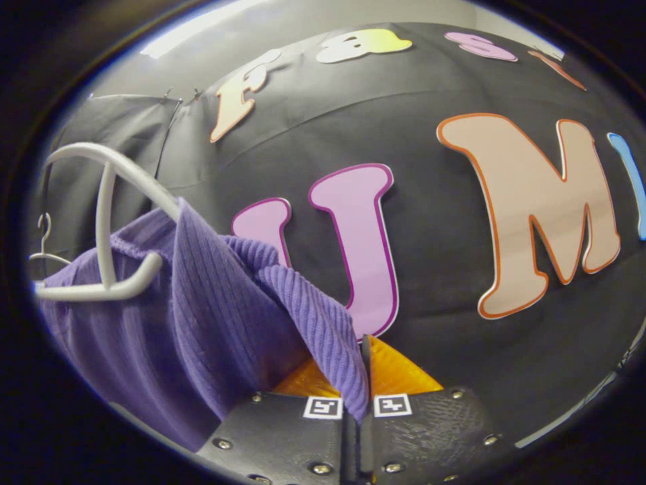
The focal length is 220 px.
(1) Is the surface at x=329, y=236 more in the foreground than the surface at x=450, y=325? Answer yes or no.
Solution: no
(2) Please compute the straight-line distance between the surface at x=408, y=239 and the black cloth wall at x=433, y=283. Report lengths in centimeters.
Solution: 7.0
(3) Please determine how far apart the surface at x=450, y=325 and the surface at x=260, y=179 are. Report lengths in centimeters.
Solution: 40.5
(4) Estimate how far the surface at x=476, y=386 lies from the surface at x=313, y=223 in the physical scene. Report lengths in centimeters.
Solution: 39.1
